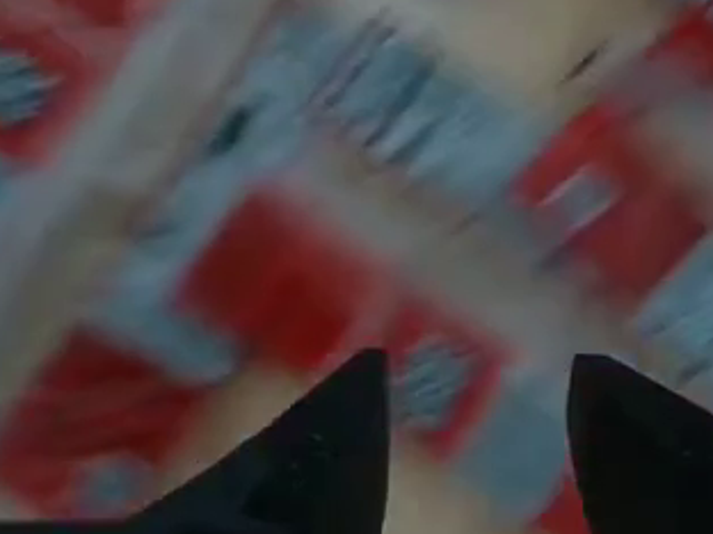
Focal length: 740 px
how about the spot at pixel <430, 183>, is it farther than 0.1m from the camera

yes

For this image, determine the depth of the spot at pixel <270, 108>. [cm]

20.2cm

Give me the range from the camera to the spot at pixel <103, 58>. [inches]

7.9in

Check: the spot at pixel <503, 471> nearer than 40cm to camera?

yes

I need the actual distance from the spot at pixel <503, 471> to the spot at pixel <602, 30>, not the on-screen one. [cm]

14.0cm

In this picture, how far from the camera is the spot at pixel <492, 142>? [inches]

8.2in

